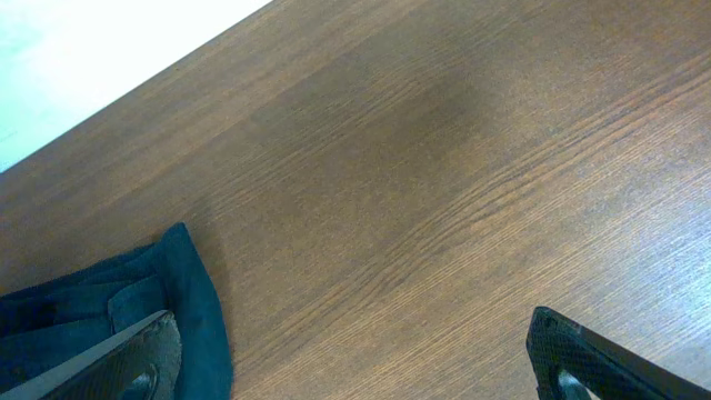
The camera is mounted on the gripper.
Guess how far the spot at pixel <336, 162> is from the lens. -> 16.1 inches
The spot at pixel <162, 319> and the spot at pixel <639, 259>: distance? -> 15.3 inches
Check if the spot at pixel <70, 147> is closer to camera than the spot at pixel <591, 42>. (Y/N) -> N
I want to know how far the spot at pixel <162, 319> is from the camera. -> 3.5 inches
Which object, the spot at pixel <639, 259> or the spot at pixel <42, 261>, has more distance to the camera? -> the spot at pixel <42, 261>
